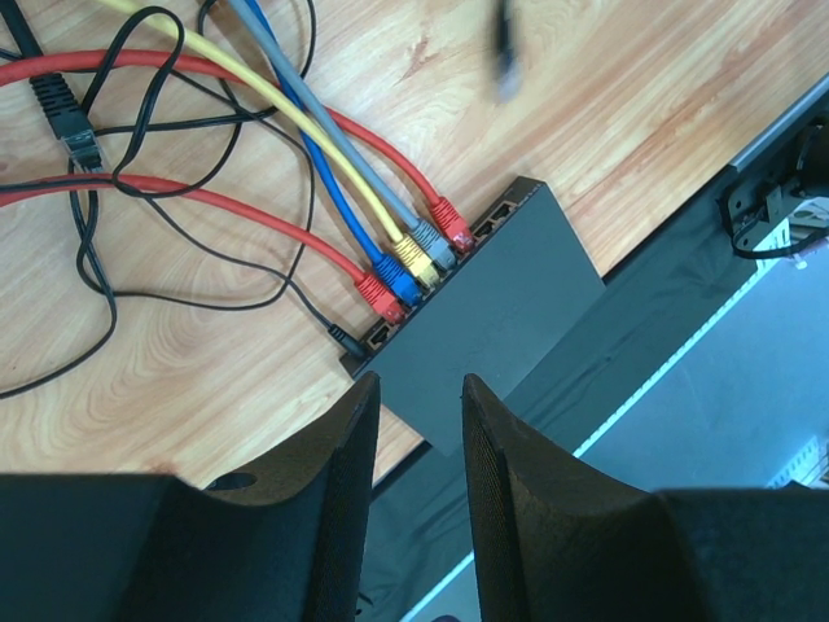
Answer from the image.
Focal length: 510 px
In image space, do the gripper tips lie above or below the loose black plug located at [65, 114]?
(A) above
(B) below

B

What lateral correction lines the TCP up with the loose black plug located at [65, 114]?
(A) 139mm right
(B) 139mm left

B

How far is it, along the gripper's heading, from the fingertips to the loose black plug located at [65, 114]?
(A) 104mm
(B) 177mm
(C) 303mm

A

